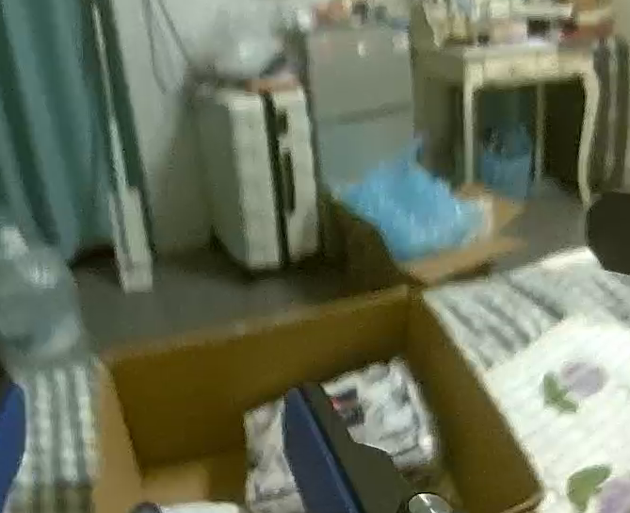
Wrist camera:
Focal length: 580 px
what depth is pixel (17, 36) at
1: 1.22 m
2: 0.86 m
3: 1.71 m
3
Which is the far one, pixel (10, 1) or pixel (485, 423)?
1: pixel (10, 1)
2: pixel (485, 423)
1
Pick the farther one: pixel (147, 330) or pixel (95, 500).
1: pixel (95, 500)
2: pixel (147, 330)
2
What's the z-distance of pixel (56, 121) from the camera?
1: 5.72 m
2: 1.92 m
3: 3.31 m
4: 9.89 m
2
